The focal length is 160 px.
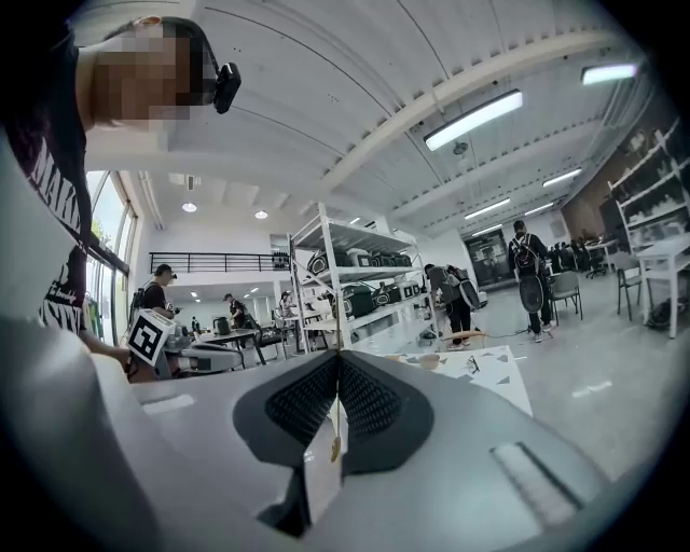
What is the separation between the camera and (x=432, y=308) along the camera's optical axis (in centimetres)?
232.8

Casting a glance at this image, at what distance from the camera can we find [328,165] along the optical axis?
190.2 centimetres

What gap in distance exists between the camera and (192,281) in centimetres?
481.6

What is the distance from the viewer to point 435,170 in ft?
7.329

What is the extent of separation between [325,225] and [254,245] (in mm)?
6671

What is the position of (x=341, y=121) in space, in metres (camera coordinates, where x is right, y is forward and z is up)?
(-0.021, 1.299, 1.523)

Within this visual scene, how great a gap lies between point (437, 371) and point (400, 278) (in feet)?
7.422

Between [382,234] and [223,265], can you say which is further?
[223,265]

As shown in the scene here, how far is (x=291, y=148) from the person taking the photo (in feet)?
4.960

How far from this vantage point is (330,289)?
47.11 inches

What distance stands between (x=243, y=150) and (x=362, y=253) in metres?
1.707

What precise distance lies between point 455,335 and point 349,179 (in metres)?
2.372

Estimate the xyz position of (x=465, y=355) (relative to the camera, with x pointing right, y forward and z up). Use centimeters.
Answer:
(64.6, 68.9, -44.4)

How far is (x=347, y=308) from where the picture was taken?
52.89 inches

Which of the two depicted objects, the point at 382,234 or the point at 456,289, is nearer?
the point at 382,234

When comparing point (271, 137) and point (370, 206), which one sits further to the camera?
point (370, 206)

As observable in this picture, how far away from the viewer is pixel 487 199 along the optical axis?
10.672 feet

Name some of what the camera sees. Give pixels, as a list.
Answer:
- spoon [337,438]
